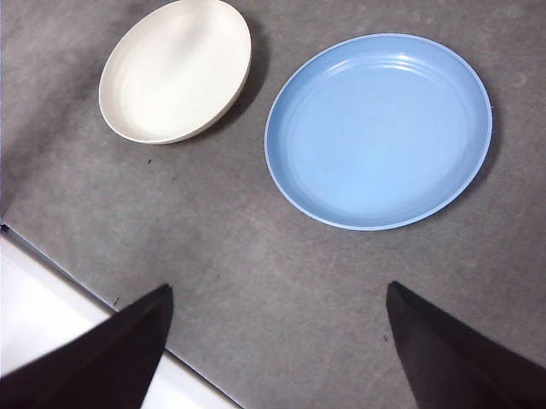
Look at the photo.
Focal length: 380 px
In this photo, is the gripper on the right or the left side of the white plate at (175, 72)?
right
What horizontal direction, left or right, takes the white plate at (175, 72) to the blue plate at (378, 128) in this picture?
right
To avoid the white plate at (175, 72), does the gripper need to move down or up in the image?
down
